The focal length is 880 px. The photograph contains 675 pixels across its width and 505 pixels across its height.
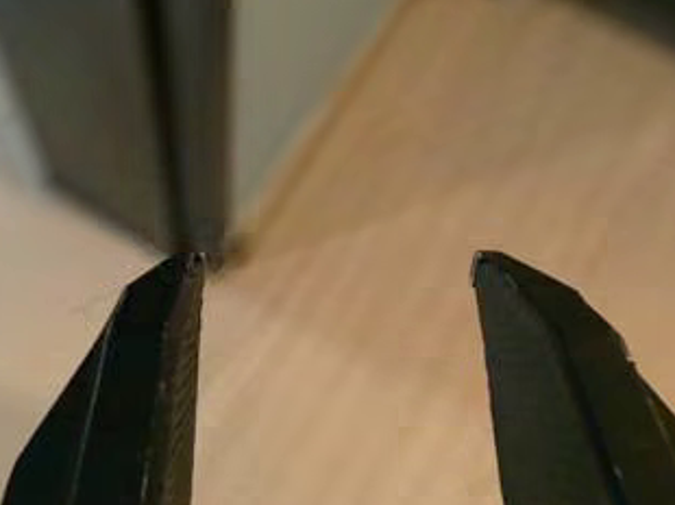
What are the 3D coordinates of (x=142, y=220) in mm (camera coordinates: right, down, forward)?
(-166, -27, 746)

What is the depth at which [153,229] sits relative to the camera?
75.3 cm

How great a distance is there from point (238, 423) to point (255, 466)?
37 millimetres

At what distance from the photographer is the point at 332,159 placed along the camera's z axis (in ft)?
2.770

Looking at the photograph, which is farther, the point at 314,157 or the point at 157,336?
the point at 314,157

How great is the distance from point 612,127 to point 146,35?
54.7 centimetres

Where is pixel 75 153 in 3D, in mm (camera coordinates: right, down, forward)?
(-215, -81, 709)

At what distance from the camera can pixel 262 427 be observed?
0.740 metres

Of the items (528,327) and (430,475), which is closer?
(528,327)

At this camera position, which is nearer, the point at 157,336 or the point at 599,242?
the point at 157,336

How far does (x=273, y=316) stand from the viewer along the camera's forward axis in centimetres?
78.1

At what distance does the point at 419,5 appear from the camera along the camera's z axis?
0.916 metres

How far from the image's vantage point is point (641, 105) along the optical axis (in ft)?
2.953

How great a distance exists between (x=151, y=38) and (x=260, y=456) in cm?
37.4

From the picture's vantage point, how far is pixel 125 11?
482 millimetres

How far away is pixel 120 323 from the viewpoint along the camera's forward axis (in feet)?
0.295

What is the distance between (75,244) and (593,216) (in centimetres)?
47.7

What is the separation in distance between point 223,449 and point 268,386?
6.4cm

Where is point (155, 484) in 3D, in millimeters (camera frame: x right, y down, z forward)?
(-15, 19, 73)

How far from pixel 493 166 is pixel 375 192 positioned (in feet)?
0.384

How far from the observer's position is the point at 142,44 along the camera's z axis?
0.500 m
